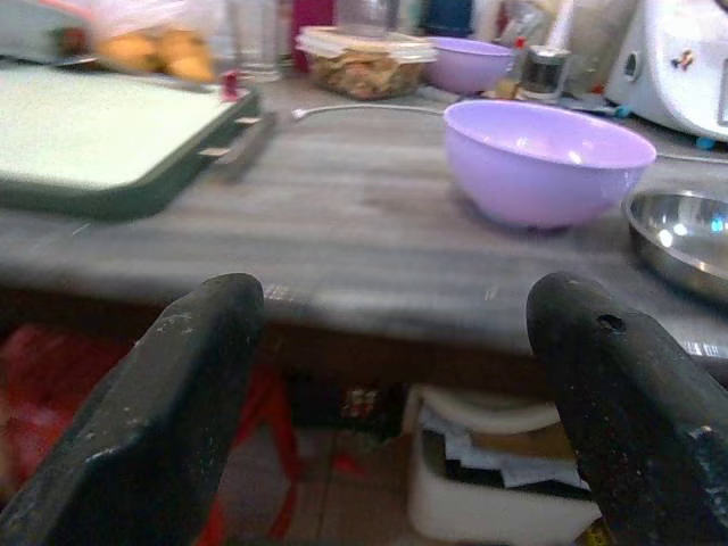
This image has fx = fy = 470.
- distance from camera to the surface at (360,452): 94.5 centimetres
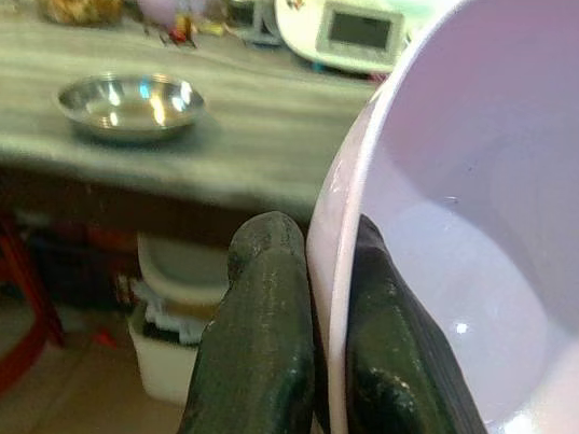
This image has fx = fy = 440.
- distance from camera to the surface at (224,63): 64.9 centimetres
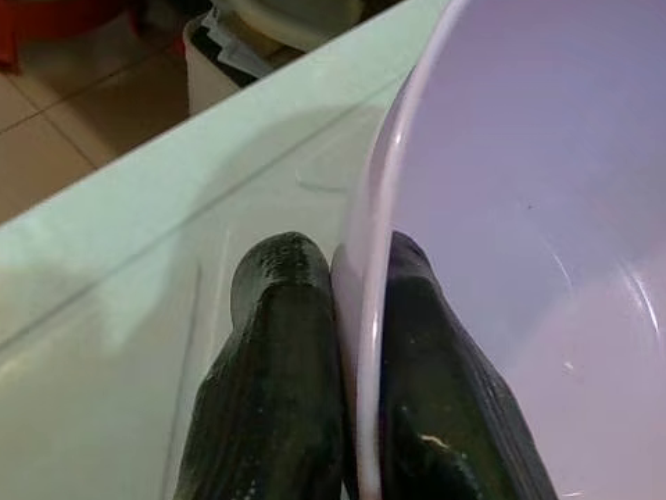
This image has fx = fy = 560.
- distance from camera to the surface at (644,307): 15.5 centimetres
